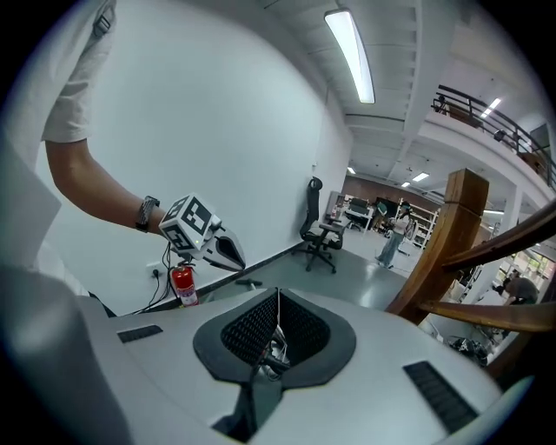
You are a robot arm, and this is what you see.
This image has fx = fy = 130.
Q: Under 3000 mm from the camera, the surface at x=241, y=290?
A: yes
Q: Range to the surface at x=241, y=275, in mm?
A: ~1258 mm
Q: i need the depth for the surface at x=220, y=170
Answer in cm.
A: ~77.2 cm
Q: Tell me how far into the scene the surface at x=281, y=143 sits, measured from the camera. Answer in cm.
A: ~108.2 cm
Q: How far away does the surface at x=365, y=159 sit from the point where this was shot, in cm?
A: ~399.8 cm
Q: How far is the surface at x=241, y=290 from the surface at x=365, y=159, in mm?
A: ~5392 mm
